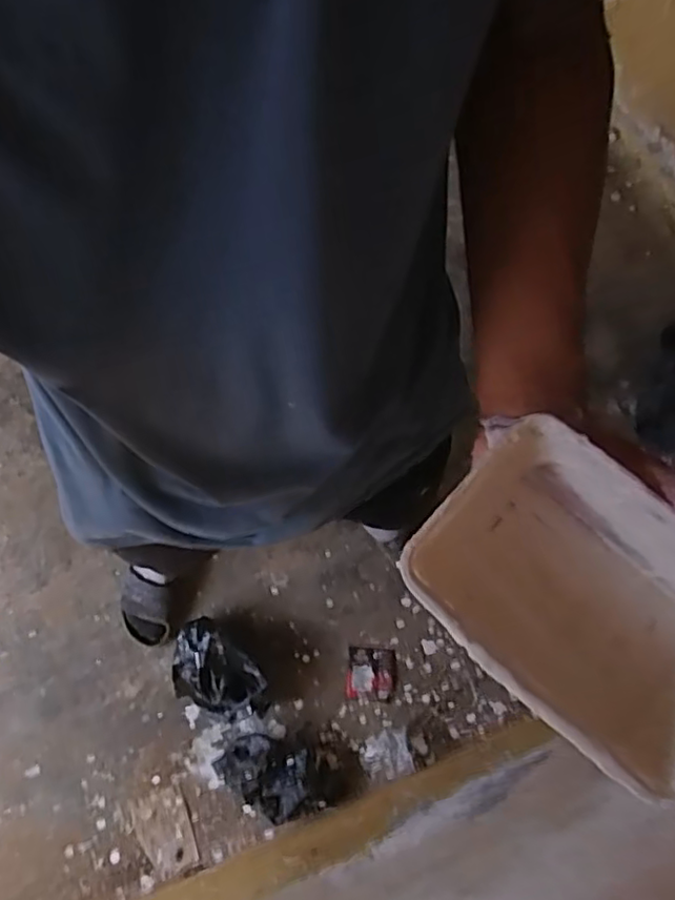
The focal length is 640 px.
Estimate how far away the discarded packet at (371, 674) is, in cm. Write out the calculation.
Edge pixels: (371, 646), (371, 701)
True size ≈ 10.3 cm
Size in the image = 701 - 646 = 55 px
Distance from the camera = focal length * true size / size in the image = 640 * 10.3 / 55 = 119.9 cm
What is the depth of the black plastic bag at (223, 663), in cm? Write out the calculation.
Edge pixels: (212, 619), (212, 714)
True size ≈ 17.4 cm
Size in the image = 714 - 619 = 95 px
Distance from the camera = focal length * true size / size in the image = 640 * 17.4 / 95 = 117.2 cm
